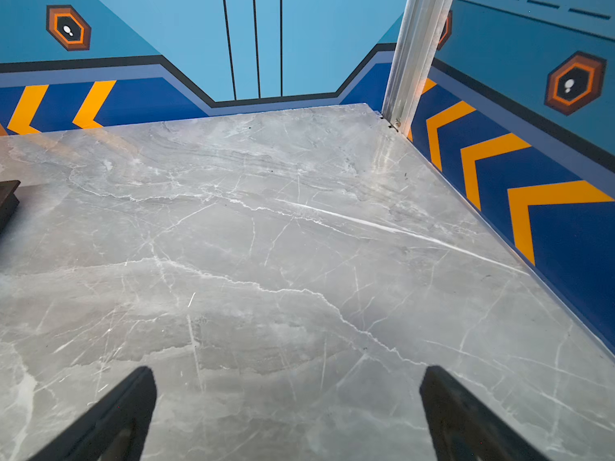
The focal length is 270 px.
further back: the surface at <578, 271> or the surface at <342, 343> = the surface at <578, 271>
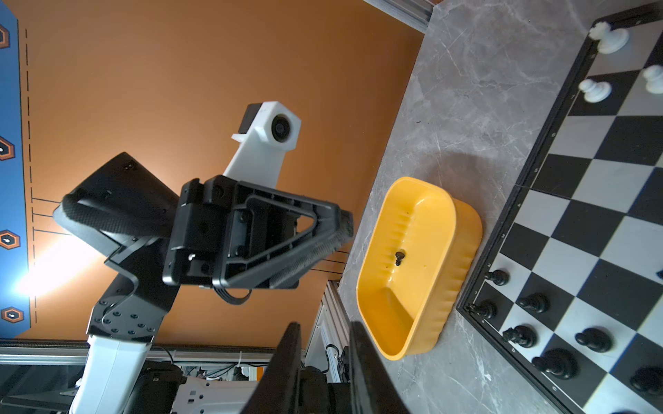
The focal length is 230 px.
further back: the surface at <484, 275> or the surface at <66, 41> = the surface at <66, 41>
